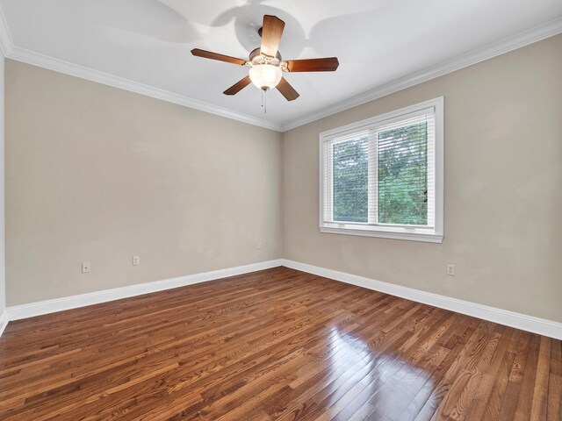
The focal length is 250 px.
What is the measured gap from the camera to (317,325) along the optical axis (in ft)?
8.02

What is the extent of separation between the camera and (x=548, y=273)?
225cm

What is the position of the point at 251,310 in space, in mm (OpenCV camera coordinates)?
(-332, 1124, 2834)

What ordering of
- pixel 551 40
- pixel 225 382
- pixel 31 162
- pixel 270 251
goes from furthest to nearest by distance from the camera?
pixel 270 251
pixel 31 162
pixel 551 40
pixel 225 382

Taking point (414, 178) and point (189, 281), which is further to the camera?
point (189, 281)

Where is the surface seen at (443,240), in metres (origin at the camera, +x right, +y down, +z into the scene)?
(1.84, 0.34, 2.86)

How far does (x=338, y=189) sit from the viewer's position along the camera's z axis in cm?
411

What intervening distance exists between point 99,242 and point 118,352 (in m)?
1.54

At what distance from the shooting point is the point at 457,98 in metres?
2.75

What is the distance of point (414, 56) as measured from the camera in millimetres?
2656

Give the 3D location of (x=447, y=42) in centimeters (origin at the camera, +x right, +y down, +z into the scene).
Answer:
(161, -163, 243)

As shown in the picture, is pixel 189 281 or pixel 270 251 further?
pixel 270 251

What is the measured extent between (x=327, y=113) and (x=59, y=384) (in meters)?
4.27

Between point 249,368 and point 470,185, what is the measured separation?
9.07 feet

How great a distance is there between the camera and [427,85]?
9.78 ft

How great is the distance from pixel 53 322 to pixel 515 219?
4645 millimetres

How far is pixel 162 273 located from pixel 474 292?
12.4 feet

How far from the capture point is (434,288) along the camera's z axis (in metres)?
2.93

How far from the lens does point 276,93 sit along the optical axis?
3.47m

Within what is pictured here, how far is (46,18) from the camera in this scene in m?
2.12

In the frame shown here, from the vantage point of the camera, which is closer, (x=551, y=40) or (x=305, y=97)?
(x=551, y=40)

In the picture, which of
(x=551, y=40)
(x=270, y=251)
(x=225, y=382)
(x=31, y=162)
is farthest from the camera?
(x=270, y=251)

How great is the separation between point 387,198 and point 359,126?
1.13 metres
